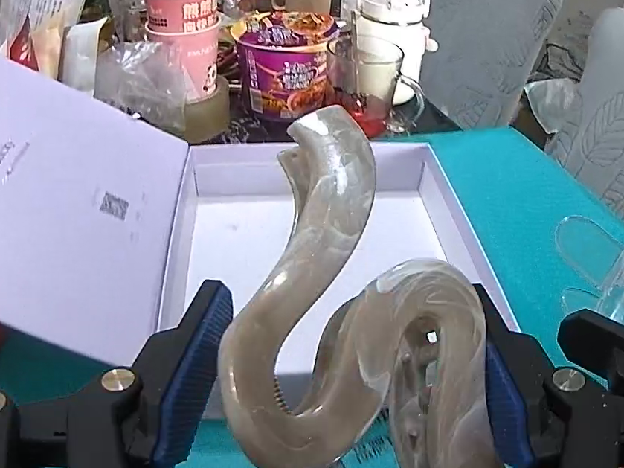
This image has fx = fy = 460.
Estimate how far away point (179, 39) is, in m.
0.419
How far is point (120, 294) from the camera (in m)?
0.226
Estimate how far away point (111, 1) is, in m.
0.551
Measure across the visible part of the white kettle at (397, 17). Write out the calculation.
Physical size: about 9.1 cm
Endpoints: (355, 22), (428, 15)
Size in the image = sqrt((428 - 355)^2 + (22 - 15)^2) = 73 px
